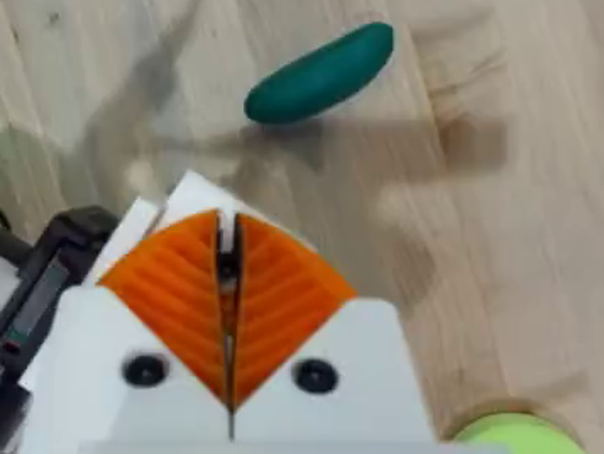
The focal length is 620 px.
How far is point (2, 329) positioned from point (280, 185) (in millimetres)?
215

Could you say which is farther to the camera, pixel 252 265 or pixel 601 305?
pixel 601 305

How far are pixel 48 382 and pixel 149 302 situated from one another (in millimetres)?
30

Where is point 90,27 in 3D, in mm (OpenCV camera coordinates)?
(-127, -120, 357)

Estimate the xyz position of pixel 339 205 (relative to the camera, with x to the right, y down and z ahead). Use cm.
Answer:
(2.1, -1.3, 37.7)

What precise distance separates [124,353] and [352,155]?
10.76 inches

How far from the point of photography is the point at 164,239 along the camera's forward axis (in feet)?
0.51

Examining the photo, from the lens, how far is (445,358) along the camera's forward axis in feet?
1.28

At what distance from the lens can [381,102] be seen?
1.212 feet

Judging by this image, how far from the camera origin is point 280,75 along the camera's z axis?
1.120ft

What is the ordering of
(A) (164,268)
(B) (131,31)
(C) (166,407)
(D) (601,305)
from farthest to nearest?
1. (D) (601,305)
2. (B) (131,31)
3. (A) (164,268)
4. (C) (166,407)

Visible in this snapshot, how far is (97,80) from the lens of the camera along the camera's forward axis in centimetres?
36.2

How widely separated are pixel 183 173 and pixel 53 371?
26.9 centimetres

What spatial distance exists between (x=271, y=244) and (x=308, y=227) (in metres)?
0.22

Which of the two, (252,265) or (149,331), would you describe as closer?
(149,331)

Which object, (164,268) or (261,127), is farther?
(261,127)

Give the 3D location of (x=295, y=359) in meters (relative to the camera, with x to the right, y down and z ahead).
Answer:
(-0.002, 0.026, 0.120)

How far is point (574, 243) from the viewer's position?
38.4 cm

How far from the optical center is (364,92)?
0.37 meters

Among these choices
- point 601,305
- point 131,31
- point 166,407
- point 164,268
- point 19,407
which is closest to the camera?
point 166,407

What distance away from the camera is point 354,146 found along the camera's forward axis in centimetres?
37.2

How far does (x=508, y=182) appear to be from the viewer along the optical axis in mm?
378

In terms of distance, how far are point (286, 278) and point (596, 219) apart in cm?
29.1
